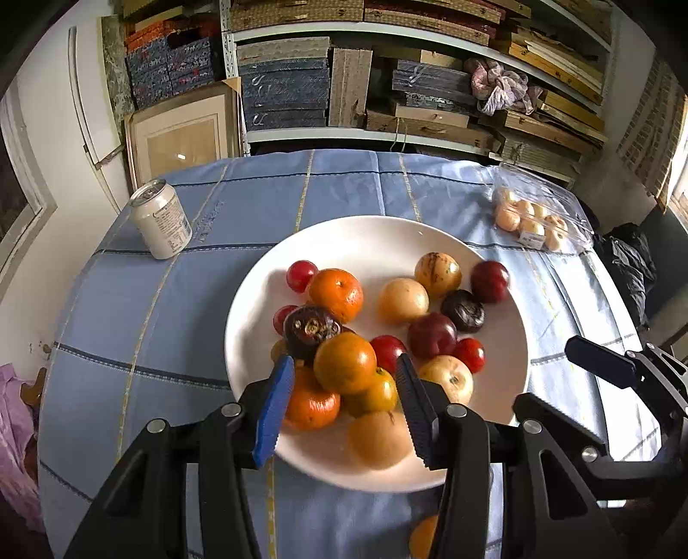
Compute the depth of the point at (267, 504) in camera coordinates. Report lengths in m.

around 0.144 m

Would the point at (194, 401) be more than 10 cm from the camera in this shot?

yes

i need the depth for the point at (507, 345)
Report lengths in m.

around 0.200 m

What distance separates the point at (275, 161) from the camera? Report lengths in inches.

around 16.3 in

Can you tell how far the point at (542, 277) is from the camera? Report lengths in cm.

around 28.2 cm

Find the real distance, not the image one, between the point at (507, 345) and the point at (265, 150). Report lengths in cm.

around 131.4 cm

